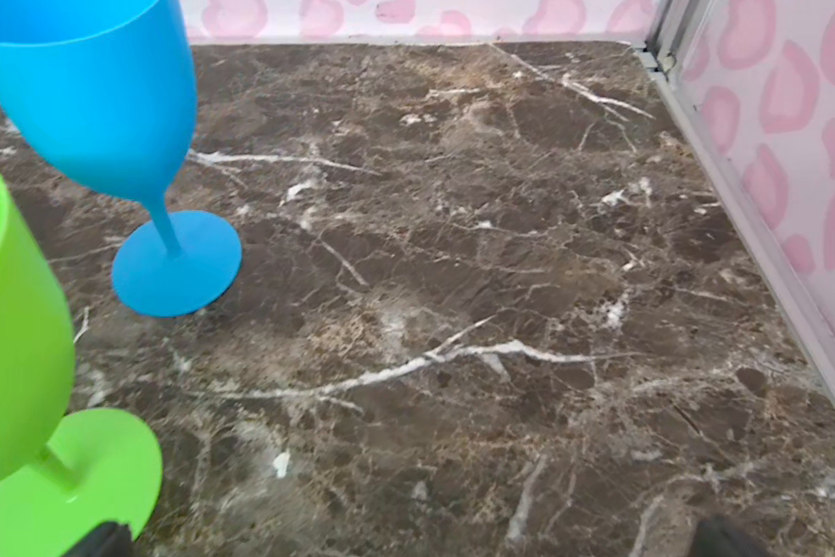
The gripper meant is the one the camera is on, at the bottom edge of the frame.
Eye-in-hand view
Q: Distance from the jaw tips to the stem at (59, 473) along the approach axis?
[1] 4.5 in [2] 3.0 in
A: 1
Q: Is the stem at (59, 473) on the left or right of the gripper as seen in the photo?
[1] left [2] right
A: 1
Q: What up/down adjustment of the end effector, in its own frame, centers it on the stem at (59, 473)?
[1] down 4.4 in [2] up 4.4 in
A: 1
